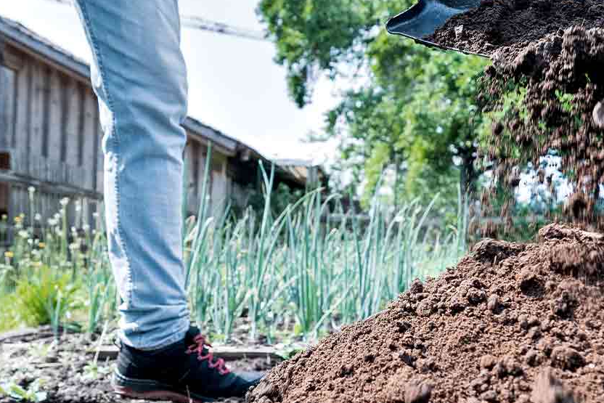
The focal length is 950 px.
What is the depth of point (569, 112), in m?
0.94
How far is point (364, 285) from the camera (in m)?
1.98
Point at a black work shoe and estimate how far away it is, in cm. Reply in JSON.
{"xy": [178, 373], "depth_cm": 145.1}
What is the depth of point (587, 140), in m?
0.93
